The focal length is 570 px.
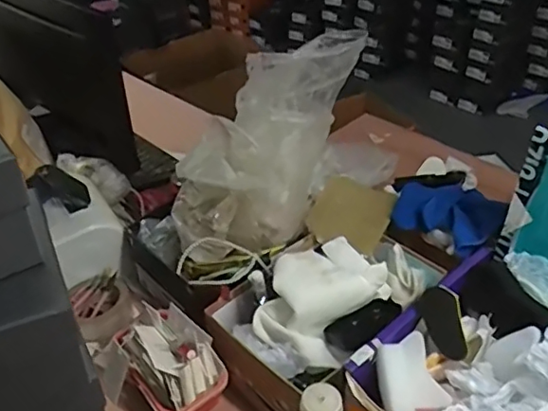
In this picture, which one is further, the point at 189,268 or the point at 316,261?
the point at 189,268

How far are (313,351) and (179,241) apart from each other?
1.001 ft

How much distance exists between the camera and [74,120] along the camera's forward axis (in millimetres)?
1089

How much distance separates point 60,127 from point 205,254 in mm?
455

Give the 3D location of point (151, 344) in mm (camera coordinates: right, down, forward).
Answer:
(-157, 177, 726)

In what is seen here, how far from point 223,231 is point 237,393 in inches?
8.54

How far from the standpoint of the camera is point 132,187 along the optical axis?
1096 millimetres

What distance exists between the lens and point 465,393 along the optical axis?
2.055 ft

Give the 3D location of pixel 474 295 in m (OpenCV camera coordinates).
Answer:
(0.266, 0.120, 0.753)

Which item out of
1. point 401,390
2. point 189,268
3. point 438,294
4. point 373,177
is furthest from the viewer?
point 373,177

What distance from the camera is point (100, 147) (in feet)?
3.568

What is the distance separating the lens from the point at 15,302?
1.276ft

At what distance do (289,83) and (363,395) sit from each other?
1.486 feet

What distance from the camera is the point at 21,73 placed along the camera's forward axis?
1.086 metres

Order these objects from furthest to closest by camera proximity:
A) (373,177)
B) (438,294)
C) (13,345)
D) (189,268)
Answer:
1. (373,177)
2. (189,268)
3. (438,294)
4. (13,345)

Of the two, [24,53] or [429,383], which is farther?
[24,53]

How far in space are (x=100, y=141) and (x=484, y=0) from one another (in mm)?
2147

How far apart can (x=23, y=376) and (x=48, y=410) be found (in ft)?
0.182

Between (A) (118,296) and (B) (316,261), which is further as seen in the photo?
(A) (118,296)

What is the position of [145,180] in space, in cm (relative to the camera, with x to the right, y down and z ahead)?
(-26.1, -5.1, 115.4)

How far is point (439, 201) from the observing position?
32.44 inches

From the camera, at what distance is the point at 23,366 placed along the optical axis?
0.402 m

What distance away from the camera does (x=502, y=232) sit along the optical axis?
0.745 meters
